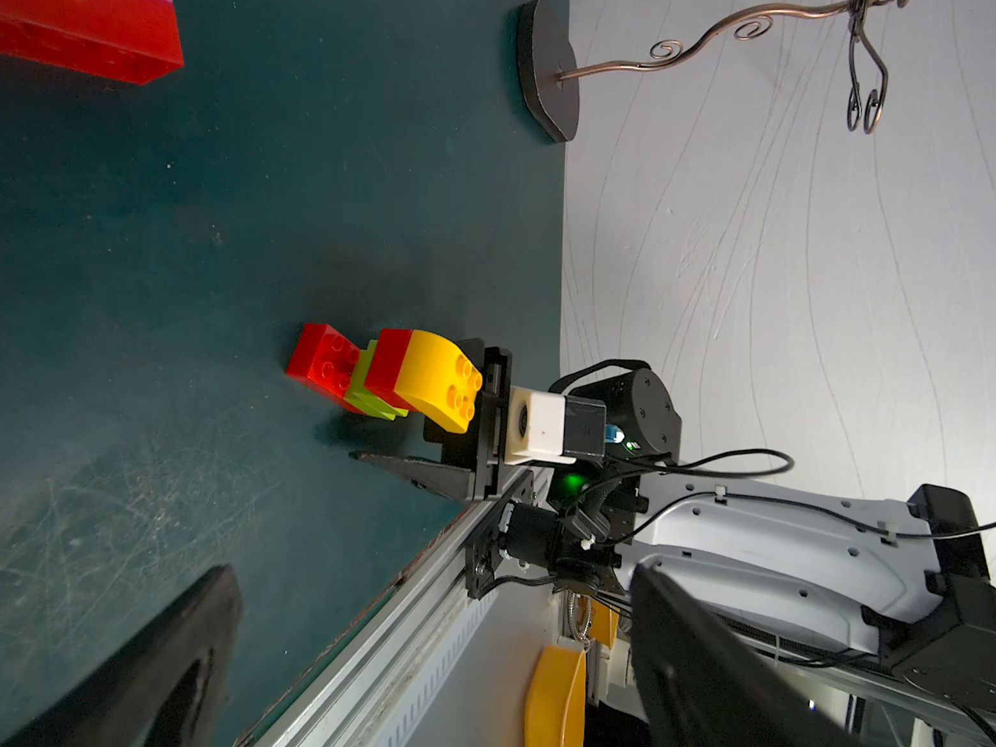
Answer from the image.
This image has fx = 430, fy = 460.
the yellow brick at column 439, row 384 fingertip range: 12.8 cm
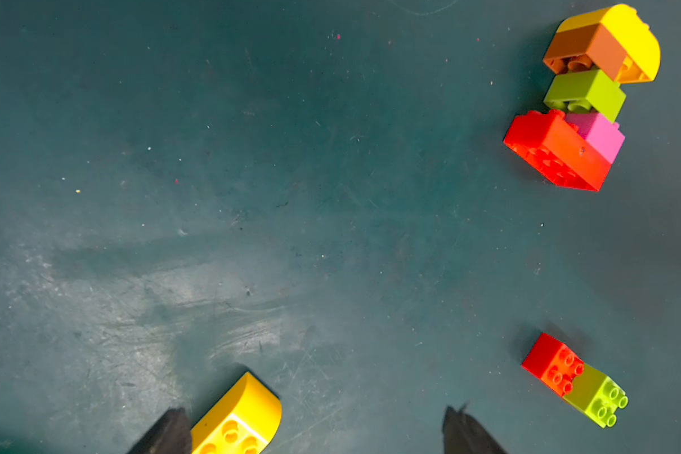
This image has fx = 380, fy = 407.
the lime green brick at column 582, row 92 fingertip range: 24.2 cm
